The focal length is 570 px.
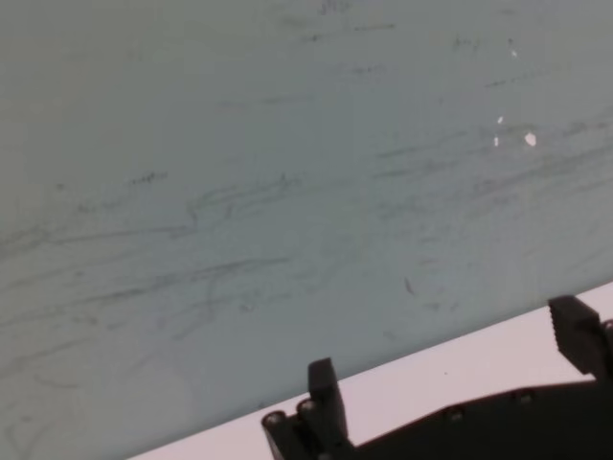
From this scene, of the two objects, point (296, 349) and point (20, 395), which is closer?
point (20, 395)

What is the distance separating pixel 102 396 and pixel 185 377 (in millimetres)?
49

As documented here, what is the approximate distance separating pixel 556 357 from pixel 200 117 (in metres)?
0.262

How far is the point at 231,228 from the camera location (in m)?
0.346

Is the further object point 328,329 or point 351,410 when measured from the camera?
point 328,329

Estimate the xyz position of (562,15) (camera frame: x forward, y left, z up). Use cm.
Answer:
(37.9, -16.2, 14.6)

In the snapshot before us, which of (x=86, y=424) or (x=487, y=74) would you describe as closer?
(x=86, y=424)

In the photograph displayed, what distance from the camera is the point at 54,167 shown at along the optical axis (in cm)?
30.8

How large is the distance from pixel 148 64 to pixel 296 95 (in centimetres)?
8.3

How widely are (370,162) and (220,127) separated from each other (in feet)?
0.315

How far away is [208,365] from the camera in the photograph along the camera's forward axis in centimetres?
36.3

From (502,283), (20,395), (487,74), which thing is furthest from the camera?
(502,283)

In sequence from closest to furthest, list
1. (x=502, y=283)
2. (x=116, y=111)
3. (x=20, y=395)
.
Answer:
(x=116, y=111)
(x=20, y=395)
(x=502, y=283)

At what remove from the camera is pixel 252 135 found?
33.6 centimetres

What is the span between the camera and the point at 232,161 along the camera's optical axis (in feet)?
1.103

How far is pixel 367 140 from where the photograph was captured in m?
0.359

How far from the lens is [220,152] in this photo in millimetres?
333

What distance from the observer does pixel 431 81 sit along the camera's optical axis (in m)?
0.362

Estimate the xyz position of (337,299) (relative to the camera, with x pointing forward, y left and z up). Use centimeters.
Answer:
(37.9, -1.6, -3.9)

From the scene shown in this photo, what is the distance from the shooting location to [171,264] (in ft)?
1.116

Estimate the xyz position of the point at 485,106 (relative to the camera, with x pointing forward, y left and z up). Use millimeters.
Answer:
(378, -112, 87)

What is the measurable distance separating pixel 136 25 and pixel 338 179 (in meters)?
0.142

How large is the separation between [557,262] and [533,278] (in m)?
0.023
